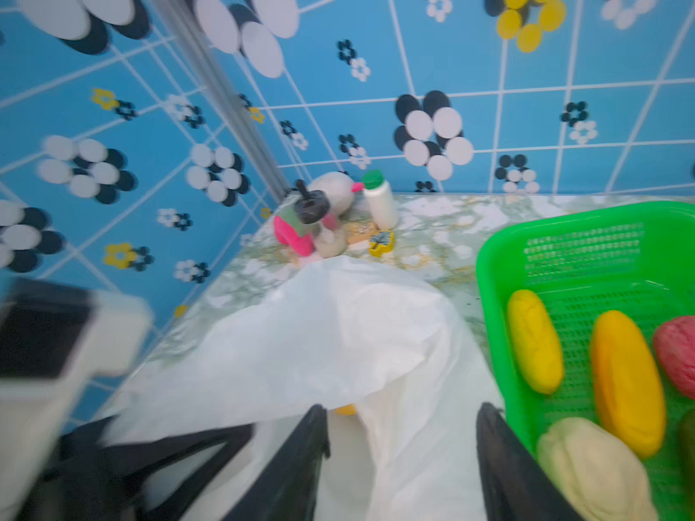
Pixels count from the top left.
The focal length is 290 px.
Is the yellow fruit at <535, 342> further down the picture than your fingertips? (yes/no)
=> no
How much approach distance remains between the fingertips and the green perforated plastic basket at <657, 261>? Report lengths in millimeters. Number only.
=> 252
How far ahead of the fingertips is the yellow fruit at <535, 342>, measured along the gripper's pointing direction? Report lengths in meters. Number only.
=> 0.186
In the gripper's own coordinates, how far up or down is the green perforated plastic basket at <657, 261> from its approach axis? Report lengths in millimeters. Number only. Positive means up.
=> -76
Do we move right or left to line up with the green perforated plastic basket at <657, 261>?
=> right
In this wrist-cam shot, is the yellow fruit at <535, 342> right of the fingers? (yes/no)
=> yes
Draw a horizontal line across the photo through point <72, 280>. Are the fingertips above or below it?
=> below
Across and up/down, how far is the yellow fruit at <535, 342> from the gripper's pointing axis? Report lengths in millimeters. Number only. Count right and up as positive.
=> (156, -136)
